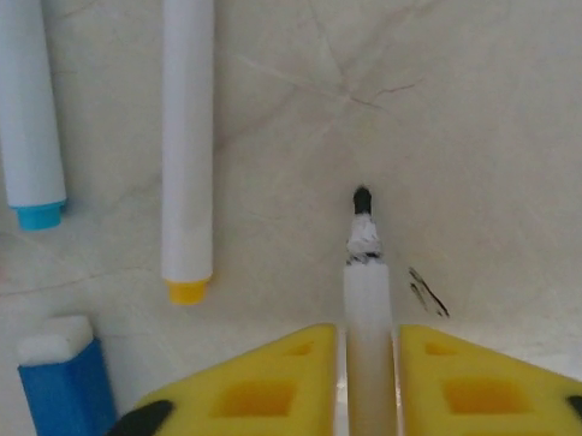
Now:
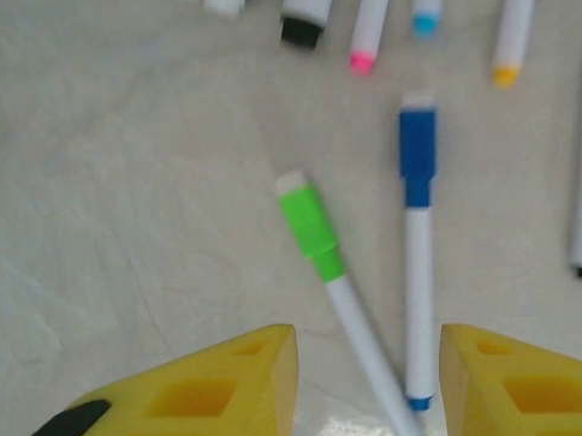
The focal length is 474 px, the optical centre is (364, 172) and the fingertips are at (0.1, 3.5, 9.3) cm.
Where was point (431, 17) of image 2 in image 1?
[37, 210]
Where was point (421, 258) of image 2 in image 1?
out of view
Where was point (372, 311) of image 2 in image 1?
out of view
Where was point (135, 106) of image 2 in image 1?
out of view
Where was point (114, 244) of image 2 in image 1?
out of view
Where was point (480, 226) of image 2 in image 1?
out of view
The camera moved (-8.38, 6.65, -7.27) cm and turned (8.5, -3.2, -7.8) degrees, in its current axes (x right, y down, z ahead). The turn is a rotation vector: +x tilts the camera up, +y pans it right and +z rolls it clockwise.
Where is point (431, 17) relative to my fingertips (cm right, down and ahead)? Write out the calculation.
Match in image 1: (37, 210)
Lens distortion: small
Corrected for the turn = (37, 210) rotated by (-8.5, 3.2, 7.8) degrees = (63, 237)
Parallax in x = 63 - 431 = -368 px
Pixels from centre = 63 - 364 = -301 px
Depth = (focal length * move right - pixels from centre * move ahead) / parallax = (474 * (-8.38) - (-301) * (-7.27)) / (-368) = (-3972.12 - 2188.27) / (-368) = -6160.39 / (-368) = 16.7 cm
Right of the camera = (x - centre x) * depth / focal length = (431 - 364) * 16.7 / 474 = 2.4 cm
Down from the camera = (y - centre y) * depth / focal length = (17 - 172) * 16.7 / 474 = -5.5 cm
From the fingertips = (right, down, depth) - fingertips = (2.4, -5.5, 16.7) - (0.1, 3.5, 9.3) = (2.3, -9.0, 7.4) cm
Would closing now pinch that exact spot? no
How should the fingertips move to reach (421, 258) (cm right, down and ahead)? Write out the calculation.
Match in image 1: out of view, so can't triangulate
Depth by eye ~ 17.3 cm
Right of the camera = (x - centre x) * depth / focal length = (421 - 364) * 17.3 / 474 = 2.1 cm
Down from the camera = (y - centre y) * depth / focal length = (258 - 172) * 17.3 / 474 = 3.1 cm
From the fingertips = (right, down, depth) - fingertips = (2.1, 3.1, 17.3) - (0.1, 3.5, 9.3) = (2.0, -0.4, 8.0) cm
Would closing now pinch that exact spot? no
